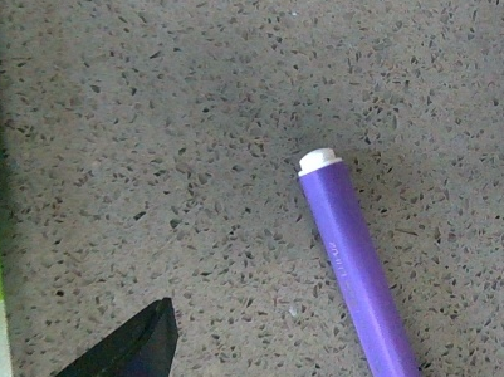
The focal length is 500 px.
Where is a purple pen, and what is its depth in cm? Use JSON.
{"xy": [326, 184], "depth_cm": 15.9}
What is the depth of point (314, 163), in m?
0.161
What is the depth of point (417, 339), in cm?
17.5
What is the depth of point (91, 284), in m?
0.155
